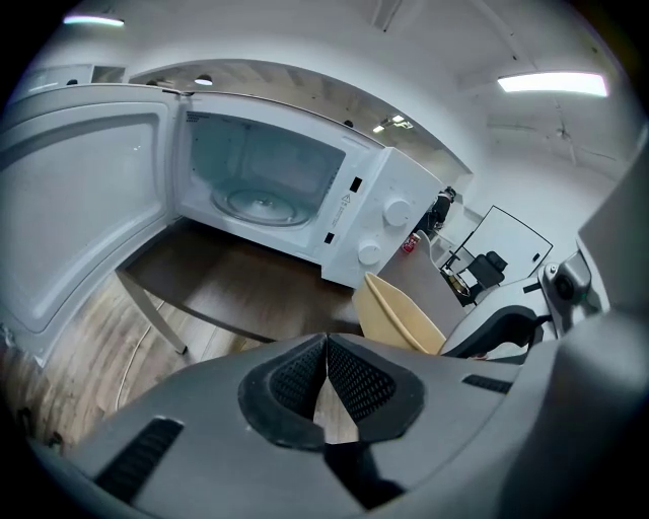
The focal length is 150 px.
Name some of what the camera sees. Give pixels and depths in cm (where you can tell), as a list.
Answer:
- microwave (268, 188): 42.6 cm
- container (402, 315)

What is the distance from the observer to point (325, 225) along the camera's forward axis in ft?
0.853

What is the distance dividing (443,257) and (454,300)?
9.306 ft

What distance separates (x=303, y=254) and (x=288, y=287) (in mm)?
71

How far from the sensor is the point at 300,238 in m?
0.300

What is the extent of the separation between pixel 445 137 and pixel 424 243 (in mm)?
2407

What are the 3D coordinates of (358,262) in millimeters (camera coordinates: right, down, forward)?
(58, 5, 262)

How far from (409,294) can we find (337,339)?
395 mm

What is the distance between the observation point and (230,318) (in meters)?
0.185

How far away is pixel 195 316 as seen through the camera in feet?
0.534

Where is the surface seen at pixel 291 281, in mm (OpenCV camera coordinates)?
(-62, 42, 280)

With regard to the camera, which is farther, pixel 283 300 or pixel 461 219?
pixel 461 219

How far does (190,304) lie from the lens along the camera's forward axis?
0.169 m

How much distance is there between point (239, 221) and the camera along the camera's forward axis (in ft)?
0.874

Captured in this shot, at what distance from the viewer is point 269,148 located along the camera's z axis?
0.369 m

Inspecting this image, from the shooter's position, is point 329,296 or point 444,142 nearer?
point 329,296

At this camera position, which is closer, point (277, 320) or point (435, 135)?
point (277, 320)

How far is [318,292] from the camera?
11.28 inches
